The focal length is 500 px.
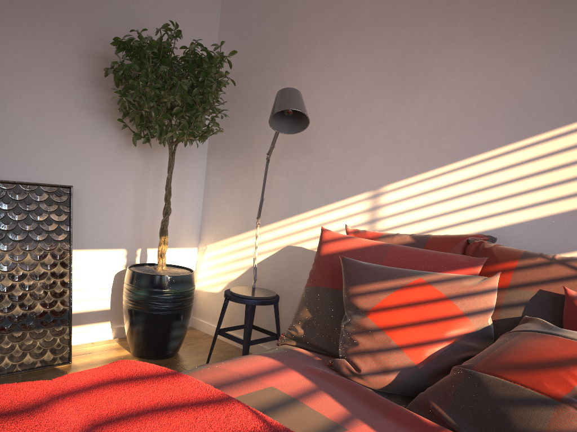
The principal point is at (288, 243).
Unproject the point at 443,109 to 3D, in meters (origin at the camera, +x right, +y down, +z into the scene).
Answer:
(0.77, -0.67, 2.48)

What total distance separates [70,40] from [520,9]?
239 centimetres

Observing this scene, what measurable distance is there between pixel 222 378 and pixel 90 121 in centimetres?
217

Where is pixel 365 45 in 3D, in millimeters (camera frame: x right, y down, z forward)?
(429, -1108, 2784)

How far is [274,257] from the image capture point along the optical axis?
326cm

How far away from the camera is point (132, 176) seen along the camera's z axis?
10.8ft

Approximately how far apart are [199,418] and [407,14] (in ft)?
7.67

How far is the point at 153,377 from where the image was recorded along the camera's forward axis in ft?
4.32

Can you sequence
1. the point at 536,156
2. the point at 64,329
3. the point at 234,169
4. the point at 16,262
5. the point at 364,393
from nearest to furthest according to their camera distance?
the point at 364,393, the point at 536,156, the point at 16,262, the point at 64,329, the point at 234,169

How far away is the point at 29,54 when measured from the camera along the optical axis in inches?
107

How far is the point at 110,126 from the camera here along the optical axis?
10.3ft

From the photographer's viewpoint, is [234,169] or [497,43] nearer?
[497,43]

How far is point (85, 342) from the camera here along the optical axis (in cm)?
322

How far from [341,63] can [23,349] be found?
2377 mm

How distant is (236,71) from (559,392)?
296 centimetres

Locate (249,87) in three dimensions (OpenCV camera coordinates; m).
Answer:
(-0.27, -1.07, 3.41)

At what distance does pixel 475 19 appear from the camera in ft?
7.77

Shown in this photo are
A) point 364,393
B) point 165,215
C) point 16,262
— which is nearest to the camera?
point 364,393

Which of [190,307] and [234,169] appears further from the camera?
[234,169]

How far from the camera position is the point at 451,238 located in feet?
7.36

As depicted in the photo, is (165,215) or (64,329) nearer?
(64,329)

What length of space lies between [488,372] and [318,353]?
2.54 feet

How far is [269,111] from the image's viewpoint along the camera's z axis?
3.29 metres
